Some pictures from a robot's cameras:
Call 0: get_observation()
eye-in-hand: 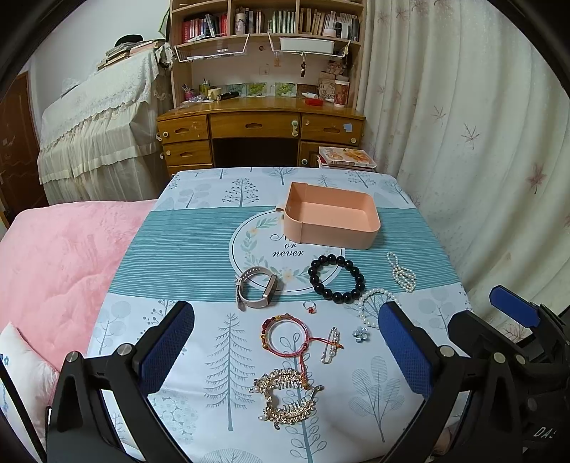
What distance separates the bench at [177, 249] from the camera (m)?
0.375
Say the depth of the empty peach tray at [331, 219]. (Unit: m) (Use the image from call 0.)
0.444
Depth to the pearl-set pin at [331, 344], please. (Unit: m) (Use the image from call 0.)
0.264
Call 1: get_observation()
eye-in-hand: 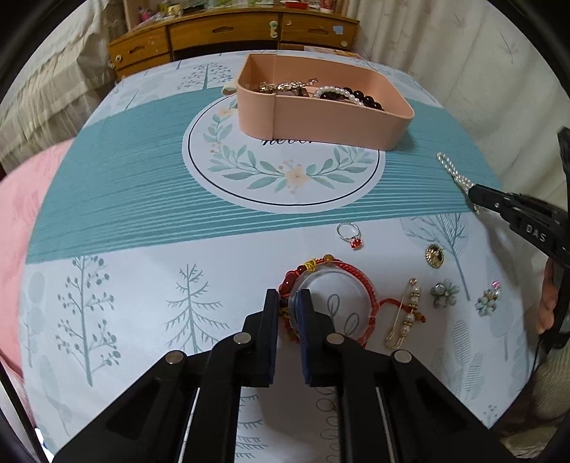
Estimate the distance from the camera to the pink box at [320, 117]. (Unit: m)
0.165
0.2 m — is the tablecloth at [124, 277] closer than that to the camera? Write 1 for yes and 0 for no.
1
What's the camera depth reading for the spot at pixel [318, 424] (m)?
0.098
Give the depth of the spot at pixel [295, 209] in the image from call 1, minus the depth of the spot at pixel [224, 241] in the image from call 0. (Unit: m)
-0.235
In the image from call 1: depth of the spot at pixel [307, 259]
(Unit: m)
0.143
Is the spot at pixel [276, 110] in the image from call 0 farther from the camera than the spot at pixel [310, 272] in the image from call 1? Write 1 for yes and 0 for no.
1
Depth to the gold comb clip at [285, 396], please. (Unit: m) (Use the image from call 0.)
0.214
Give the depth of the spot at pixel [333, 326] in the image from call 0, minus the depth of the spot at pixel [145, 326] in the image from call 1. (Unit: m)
0.168
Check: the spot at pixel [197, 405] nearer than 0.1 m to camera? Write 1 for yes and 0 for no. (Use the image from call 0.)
0
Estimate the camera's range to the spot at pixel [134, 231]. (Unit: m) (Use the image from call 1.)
0.142
